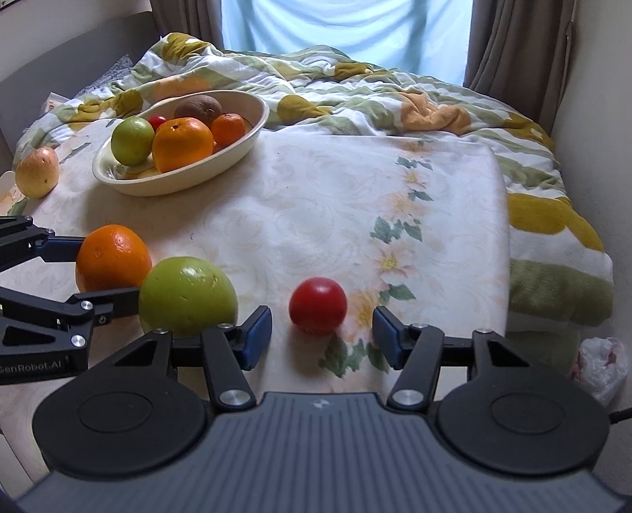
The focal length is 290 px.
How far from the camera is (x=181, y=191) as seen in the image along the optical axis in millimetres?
235

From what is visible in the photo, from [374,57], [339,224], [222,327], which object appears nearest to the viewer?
[222,327]

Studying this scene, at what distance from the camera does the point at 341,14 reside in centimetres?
107.6

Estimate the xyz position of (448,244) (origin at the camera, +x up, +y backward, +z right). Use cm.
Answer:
(0.0, -19.0, 8.8)

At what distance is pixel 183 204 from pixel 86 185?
0.525 ft

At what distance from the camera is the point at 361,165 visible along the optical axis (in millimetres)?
255

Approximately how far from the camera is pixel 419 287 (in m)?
0.170

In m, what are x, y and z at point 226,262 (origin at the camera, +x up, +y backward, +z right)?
(-0.012, -0.186, -0.062)

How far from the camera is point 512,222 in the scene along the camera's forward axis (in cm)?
35.7

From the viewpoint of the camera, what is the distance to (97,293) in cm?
11.8

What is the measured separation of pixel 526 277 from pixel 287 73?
36.51 inches

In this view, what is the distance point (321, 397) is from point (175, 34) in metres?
1.395

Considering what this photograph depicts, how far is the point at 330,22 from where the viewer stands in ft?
3.690

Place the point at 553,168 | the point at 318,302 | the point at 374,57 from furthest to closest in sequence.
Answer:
the point at 374,57 → the point at 553,168 → the point at 318,302

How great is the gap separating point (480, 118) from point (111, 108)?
1242 mm

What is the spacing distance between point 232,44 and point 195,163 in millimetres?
1600

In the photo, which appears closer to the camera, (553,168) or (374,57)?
(553,168)

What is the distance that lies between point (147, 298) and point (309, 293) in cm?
7.9

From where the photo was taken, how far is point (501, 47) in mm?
788

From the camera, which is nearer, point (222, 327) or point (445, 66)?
point (222, 327)

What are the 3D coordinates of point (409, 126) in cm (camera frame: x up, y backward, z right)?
(29.2, -66.6, 22.0)

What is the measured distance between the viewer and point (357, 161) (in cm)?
25.9

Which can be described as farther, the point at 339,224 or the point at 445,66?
the point at 445,66
